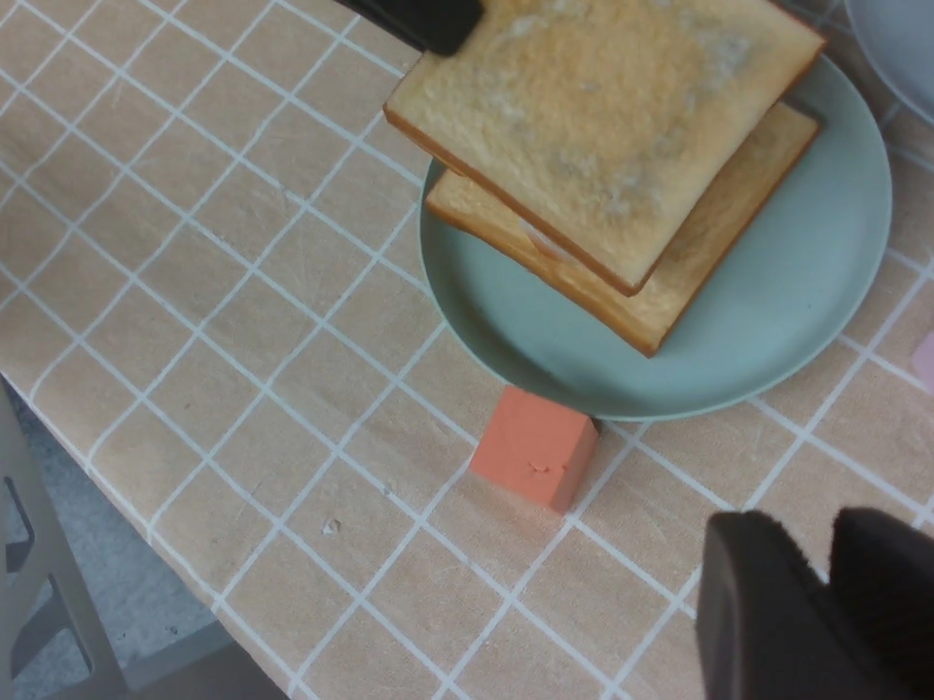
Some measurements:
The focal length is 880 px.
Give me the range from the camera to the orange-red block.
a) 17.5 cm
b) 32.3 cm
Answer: b
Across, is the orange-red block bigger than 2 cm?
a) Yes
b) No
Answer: a
